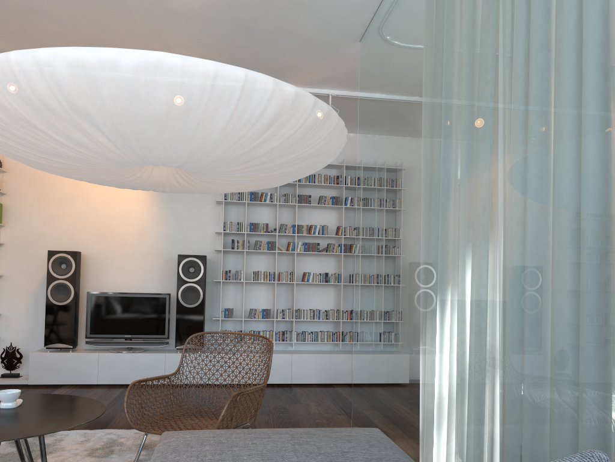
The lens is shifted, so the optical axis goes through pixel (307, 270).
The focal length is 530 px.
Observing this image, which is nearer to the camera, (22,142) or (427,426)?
(22,142)

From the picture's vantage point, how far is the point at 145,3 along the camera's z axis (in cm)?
335

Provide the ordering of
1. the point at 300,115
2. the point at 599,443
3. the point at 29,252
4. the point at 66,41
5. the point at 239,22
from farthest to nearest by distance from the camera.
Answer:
1. the point at 29,252
2. the point at 66,41
3. the point at 239,22
4. the point at 300,115
5. the point at 599,443

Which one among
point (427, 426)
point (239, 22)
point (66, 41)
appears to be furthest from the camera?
point (66, 41)

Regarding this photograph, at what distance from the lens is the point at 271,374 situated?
5493 millimetres

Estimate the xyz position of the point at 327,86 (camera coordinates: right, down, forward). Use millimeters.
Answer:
(172, -1616, 4670)

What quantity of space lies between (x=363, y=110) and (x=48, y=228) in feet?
12.1

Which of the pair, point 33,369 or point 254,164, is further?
point 33,369

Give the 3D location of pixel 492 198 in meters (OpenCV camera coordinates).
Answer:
(0.63, -0.25, 1.82)

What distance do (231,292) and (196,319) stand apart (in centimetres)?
55

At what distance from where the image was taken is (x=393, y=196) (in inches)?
115

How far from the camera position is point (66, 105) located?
1506mm

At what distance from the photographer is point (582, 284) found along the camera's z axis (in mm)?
1347

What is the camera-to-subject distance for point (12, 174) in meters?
5.50

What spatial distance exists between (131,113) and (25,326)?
15.6ft

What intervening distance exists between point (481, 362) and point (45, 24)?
143 inches

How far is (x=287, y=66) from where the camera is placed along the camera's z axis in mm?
4259

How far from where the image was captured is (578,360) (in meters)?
1.35

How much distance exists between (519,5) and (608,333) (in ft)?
3.54

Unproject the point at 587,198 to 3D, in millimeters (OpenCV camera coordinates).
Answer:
(704, -181, 1337)

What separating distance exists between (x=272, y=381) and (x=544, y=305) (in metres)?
4.25

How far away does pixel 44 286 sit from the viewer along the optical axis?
5519 mm

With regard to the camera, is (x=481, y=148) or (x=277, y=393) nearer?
(x=481, y=148)
